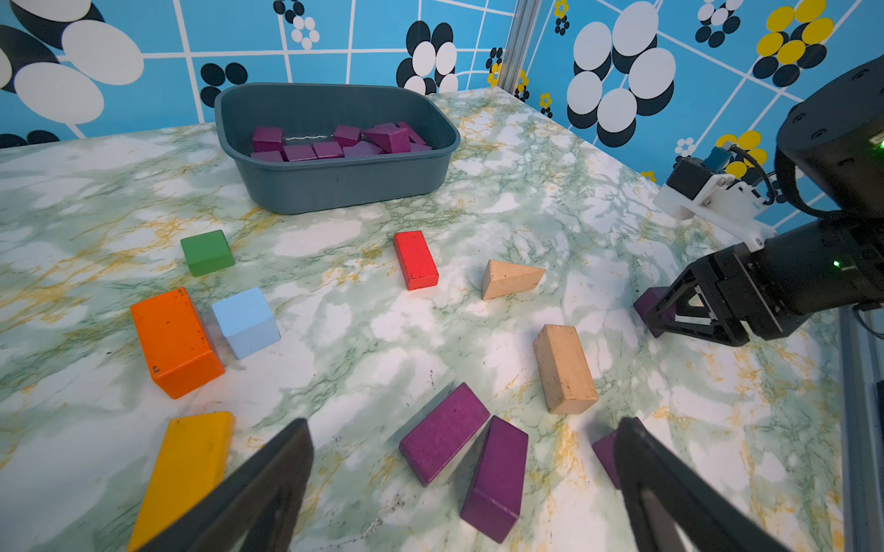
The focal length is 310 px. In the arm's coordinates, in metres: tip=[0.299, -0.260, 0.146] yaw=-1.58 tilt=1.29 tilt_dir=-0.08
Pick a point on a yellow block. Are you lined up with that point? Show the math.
Yellow block: at (186, 473)
Spot straight below the gripper: (410, 519)
Offset right in the picture: about -0.123 m
Offset up in the picture: about 0.013 m
Picture right, in the arm's axes = (cos(yaw), sin(yaw)) = (cos(-1.58), sin(-1.58)) = (-0.009, -1.000)
Picture up, in the arm's axes = (-sin(yaw), cos(yaw)) = (1.000, -0.009)
Move = offset right * picture right + offset up * picture up = -0.123 * (-0.009, -1.000) + 0.013 * (1.000, -0.009) = (0.014, 0.123) m
New position = tip + move = (0.299, -0.260) + (0.014, 0.123) = (0.313, -0.137) m
Length of the move = sqrt(0.014^2 + 0.123^2) = 0.124 m
Lined up (within 0.02 m)? 0.124 >= 0.02, so no
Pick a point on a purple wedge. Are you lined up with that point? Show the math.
Purple wedge: at (645, 302)
Spot straight below the gripper: (410, 519)
Offset right in the picture: about 0.231 m
Offset up in the picture: about 0.175 m
Picture right, in the arm's axes = (cos(yaw), sin(yaw)) = (cos(-1.58), sin(-1.58)) = (-0.009, -1.000)
Picture up, in the arm's axes = (-sin(yaw), cos(yaw)) = (1.000, -0.009)
Move = offset right * picture right + offset up * picture up = 0.231 * (-0.009, -1.000) + 0.175 * (1.000, -0.009) = (0.173, -0.233) m
New position = tip + move = (0.299, -0.260) + (0.173, -0.233) = (0.472, -0.493) m
Length of the move = sqrt(0.173^2 + (-0.233)^2) = 0.290 m
Lined up (within 0.02 m)? 0.290 >= 0.02, so no
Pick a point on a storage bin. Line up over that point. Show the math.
Storage bin: at (343, 186)
Spot straight below the gripper: (410, 519)
Offset right in the picture: about -0.099 m
Offset up in the picture: about 0.246 m
Picture right, in the arm's axes = (cos(yaw), sin(yaw)) = (cos(-1.58), sin(-1.58)) = (-0.009, -1.000)
Picture up, in the arm's axes = (-sin(yaw), cos(yaw)) = (1.000, -0.009)
Move = offset right * picture right + offset up * picture up = -0.099 * (-0.009, -1.000) + 0.246 * (1.000, -0.009) = (0.247, 0.097) m
New position = tip + move = (0.299, -0.260) + (0.247, 0.097) = (0.546, -0.163) m
Length of the move = sqrt(0.247^2 + 0.097^2) = 0.265 m
Already lined up (within 0.02 m)? 0.265 >= 0.02, so no
